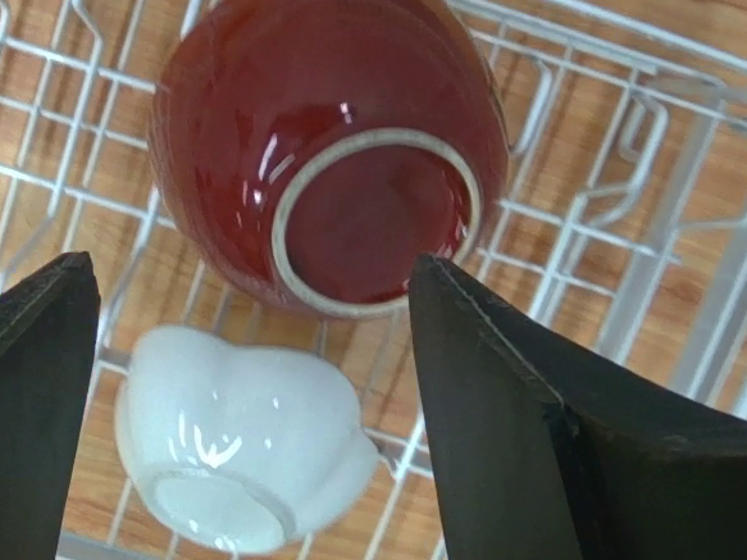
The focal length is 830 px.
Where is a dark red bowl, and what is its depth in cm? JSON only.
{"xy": [319, 114], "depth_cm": 22.0}
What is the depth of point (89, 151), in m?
0.36
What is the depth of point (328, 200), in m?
0.22
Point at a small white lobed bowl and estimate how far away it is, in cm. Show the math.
Location: (237, 436)
Edge pixels: (116, 420), (373, 476)
Apparent size = sqrt((373 - 116)**2 + (476 - 420)**2) = 263 px
Physical size ~ 9.0 cm
Depth = focal length * physical size / apparent size = 830 * 9.0 / 263 = 28.4 cm
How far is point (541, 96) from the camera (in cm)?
35.0
